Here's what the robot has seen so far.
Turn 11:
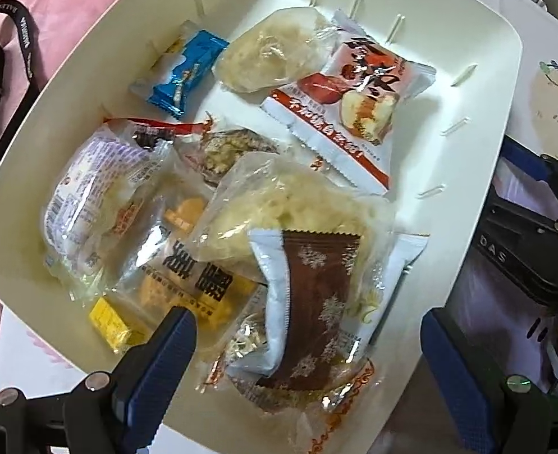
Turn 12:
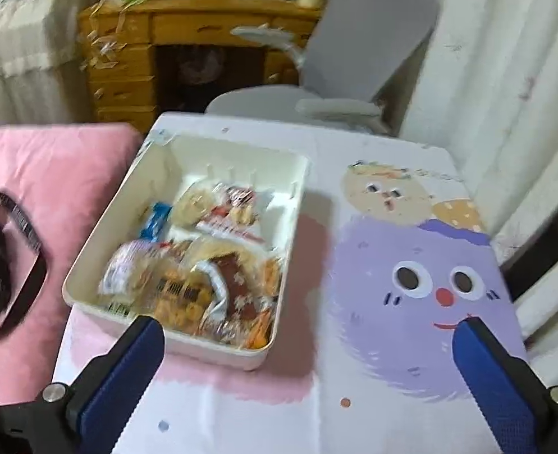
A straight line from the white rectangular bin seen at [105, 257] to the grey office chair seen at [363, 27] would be 0.940m long.
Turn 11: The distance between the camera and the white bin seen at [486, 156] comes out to 0.165m.
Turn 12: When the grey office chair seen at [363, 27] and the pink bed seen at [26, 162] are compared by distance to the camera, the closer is the pink bed.
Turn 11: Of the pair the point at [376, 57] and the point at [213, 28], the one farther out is the point at [213, 28].
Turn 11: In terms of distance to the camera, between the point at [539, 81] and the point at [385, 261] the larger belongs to the point at [539, 81].
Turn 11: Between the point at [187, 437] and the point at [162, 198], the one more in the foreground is the point at [187, 437].
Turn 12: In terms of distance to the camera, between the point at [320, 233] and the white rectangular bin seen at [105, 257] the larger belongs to the point at [320, 233].
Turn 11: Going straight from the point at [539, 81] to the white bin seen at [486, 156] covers 0.224m.
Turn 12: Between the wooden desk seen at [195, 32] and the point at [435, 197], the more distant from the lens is the wooden desk seen at [195, 32].
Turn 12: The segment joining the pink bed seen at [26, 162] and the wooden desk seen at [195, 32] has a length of 0.833m.
